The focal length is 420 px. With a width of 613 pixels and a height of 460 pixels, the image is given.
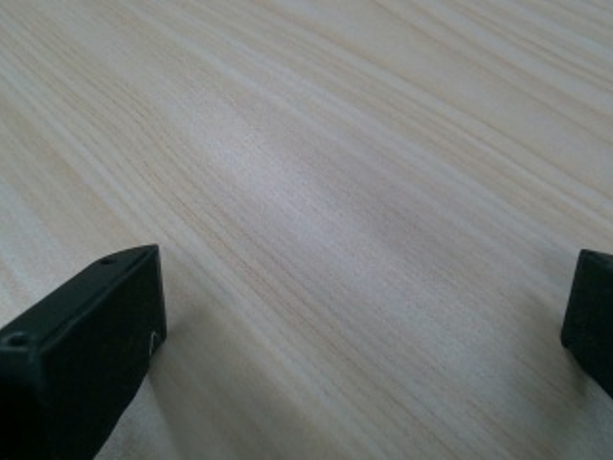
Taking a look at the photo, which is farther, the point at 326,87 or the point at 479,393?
the point at 326,87

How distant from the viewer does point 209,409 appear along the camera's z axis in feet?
0.300

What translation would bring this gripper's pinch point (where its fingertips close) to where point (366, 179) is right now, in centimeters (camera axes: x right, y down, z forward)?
(0.4, -2.1, 0.5)

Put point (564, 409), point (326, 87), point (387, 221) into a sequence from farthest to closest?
point (326, 87), point (387, 221), point (564, 409)

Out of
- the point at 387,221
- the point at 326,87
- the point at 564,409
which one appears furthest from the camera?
the point at 326,87

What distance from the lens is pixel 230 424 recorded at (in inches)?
3.53

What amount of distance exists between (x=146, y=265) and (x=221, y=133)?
6.4 centimetres

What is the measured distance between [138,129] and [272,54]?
0.050 m

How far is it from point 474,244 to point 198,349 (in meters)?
0.073

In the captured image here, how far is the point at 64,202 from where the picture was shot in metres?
0.117

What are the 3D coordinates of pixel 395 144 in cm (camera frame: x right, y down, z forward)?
(2.6, -2.5, 12.2)

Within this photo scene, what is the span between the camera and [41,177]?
122 mm

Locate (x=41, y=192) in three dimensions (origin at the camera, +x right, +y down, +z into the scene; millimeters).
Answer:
(-74, -11, 119)

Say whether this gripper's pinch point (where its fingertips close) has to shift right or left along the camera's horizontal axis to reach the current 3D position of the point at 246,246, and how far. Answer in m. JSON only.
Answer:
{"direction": "left", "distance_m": 0.028}

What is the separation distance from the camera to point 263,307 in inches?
3.98

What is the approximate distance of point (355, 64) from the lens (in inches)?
5.39

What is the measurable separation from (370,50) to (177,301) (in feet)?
0.333

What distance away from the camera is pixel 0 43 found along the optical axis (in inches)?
5.86

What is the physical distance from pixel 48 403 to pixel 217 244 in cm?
6.2

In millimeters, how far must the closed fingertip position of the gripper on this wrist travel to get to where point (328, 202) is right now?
16

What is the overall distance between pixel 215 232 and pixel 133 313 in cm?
4.4

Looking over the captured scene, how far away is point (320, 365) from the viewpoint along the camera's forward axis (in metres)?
0.095

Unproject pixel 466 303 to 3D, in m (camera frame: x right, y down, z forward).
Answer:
(0.039, 0.018, 0.099)

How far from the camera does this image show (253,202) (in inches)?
4.51

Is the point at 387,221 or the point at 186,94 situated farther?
the point at 186,94

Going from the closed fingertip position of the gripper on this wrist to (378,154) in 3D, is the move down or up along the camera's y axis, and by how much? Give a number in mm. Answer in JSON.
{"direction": "up", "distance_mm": 28}

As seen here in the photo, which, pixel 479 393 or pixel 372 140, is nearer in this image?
pixel 479 393
